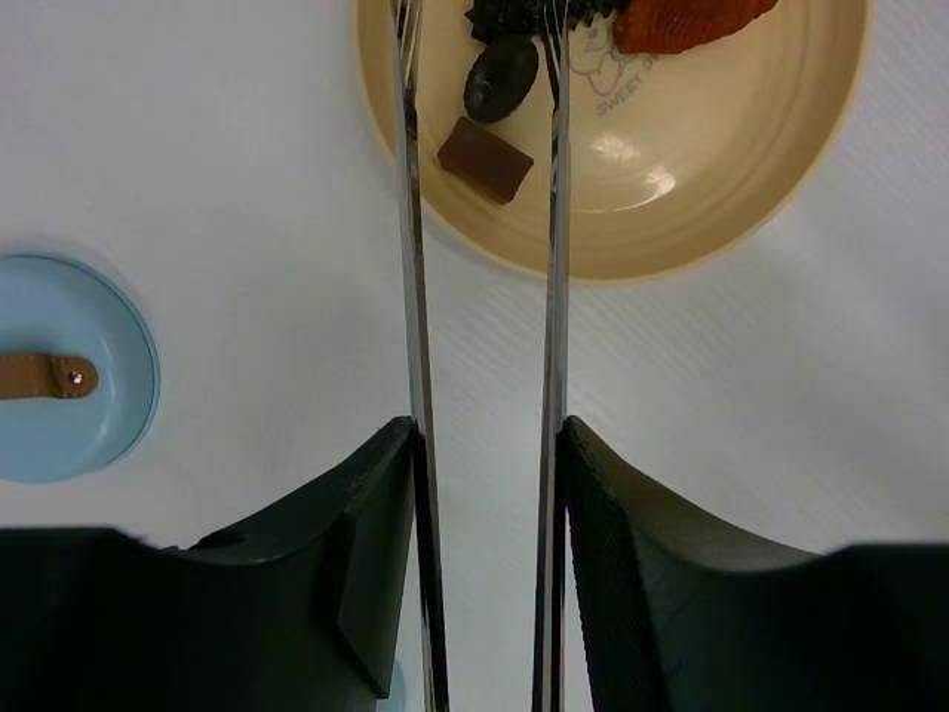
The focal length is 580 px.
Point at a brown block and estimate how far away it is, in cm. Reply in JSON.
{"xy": [484, 159], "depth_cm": 24.1}
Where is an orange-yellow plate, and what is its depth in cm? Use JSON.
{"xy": [743, 221], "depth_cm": 23.9}
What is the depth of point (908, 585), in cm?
3.2
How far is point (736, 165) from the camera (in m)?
0.249
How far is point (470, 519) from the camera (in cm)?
29.1
